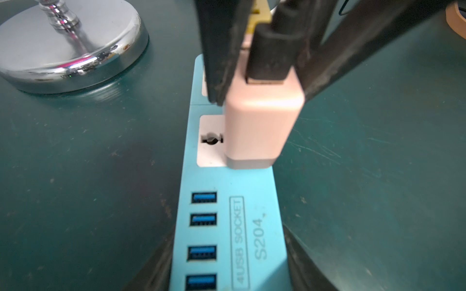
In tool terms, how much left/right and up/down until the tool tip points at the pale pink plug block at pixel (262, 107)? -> Right 11 mm and up 72 mm.
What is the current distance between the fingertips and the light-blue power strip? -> Roughly 27 mm.
